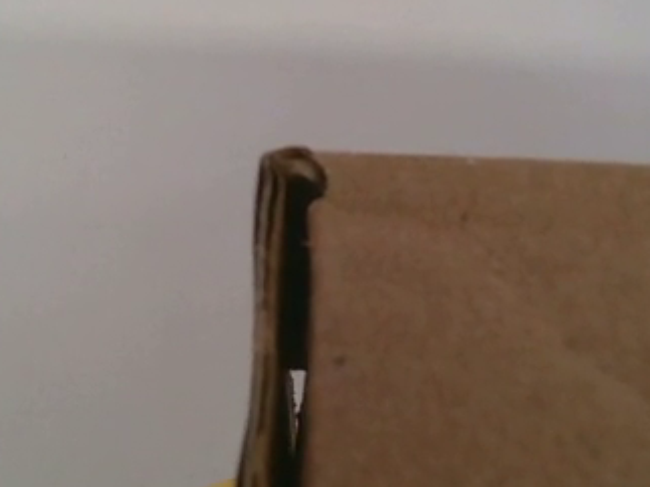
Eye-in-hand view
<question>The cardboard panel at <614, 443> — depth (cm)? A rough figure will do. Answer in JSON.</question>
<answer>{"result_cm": 6}</answer>
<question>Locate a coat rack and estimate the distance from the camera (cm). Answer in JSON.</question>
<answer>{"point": null, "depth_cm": null}</answer>
